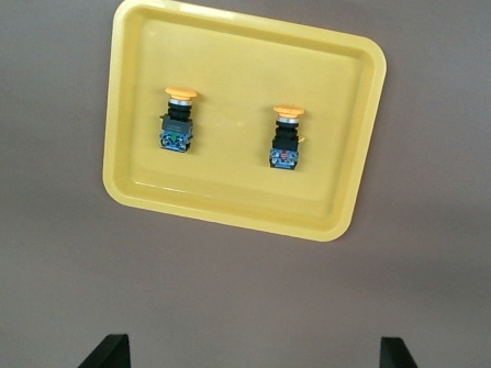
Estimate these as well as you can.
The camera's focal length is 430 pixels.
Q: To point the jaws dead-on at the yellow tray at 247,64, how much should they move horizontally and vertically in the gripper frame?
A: Left 1.5 in, then up 7.0 in.
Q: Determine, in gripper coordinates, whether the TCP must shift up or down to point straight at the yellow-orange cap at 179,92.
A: Up.
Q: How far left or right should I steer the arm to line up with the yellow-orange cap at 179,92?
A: Left 4.8 in.
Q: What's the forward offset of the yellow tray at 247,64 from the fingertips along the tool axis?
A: 15.8 in.
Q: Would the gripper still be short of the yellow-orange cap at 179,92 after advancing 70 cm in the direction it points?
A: No.
